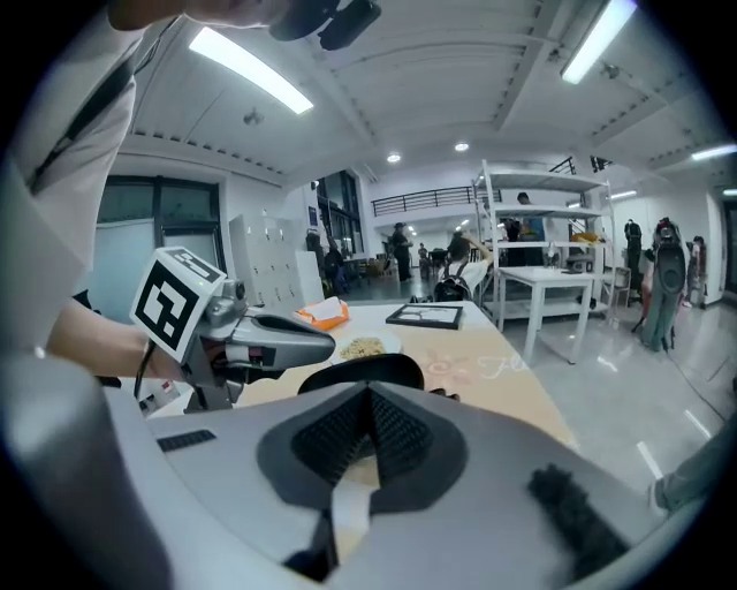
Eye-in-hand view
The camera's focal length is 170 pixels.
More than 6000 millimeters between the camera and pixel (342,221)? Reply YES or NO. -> NO.
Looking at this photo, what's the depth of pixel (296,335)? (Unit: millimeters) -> 142 millimeters.
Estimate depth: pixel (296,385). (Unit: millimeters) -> 263 millimeters.
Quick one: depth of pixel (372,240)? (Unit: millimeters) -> 4320 millimeters.
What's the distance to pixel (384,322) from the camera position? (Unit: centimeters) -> 50.1 centimeters.
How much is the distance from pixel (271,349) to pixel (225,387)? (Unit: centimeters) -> 7.3 centimeters.
